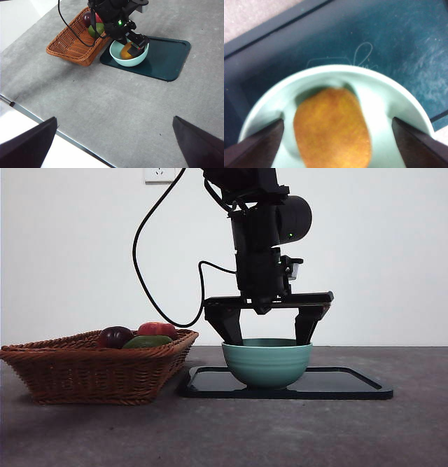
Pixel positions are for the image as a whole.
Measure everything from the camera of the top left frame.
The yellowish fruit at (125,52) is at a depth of 0.481 m.
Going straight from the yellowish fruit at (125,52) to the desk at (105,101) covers 0.160 m.
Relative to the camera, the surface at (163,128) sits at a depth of 0.370 m.
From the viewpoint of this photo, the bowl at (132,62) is 0.452 m away.
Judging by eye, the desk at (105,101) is 0.452 m from the camera.
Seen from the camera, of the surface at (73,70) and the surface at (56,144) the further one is the surface at (73,70).
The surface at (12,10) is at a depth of 1.220 m.
